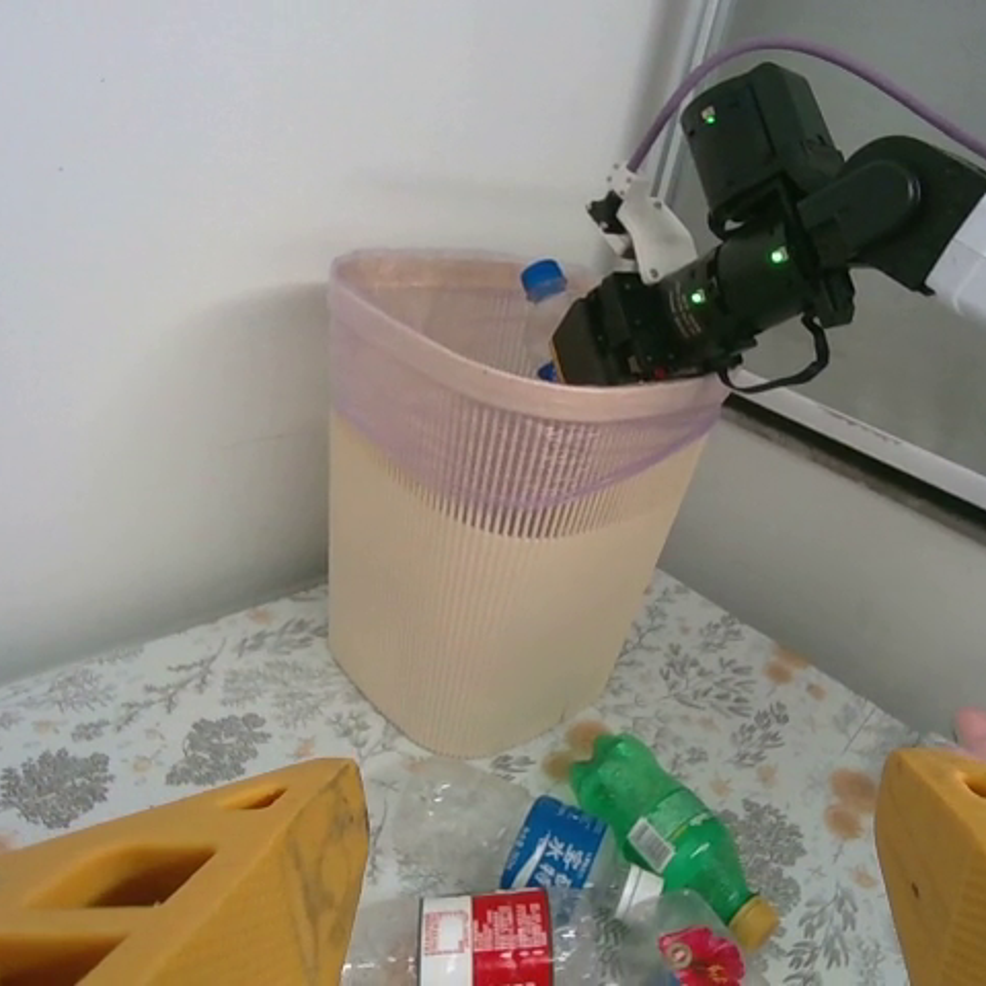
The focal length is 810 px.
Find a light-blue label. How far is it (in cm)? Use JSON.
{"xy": [557, 843], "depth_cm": 46.5}
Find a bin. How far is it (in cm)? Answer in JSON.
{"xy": [506, 502], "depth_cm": 47.1}
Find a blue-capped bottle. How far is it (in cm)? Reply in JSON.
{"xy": [543, 278], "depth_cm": 59.1}
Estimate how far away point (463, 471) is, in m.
0.465
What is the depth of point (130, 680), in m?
0.572
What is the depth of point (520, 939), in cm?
39.9
